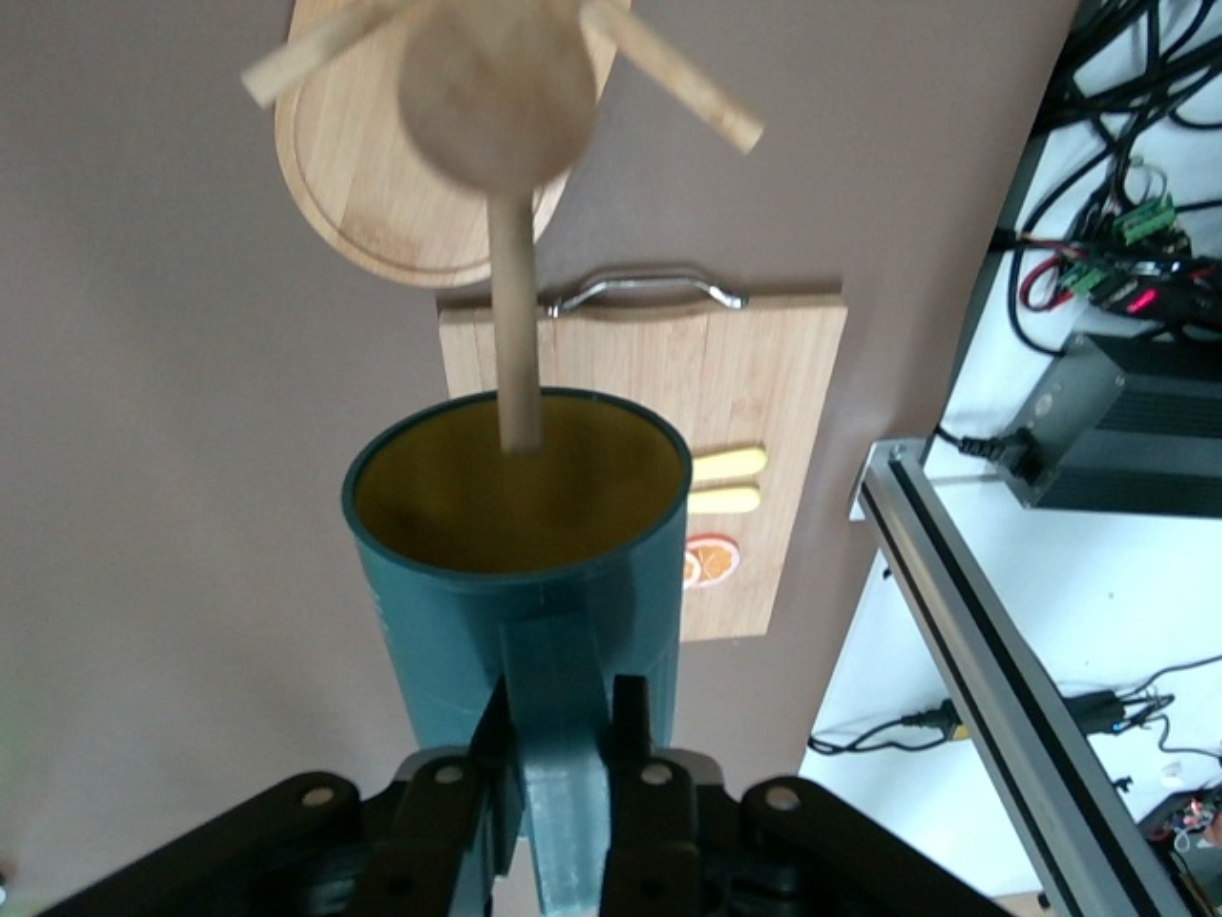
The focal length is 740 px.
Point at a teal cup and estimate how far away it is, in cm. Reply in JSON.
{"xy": [531, 535], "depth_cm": 21.7}
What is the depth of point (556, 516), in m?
0.215
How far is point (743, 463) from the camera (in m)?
0.501
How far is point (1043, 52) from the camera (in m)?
0.365
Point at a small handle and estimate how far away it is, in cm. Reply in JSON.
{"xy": [669, 281], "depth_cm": 42.2}
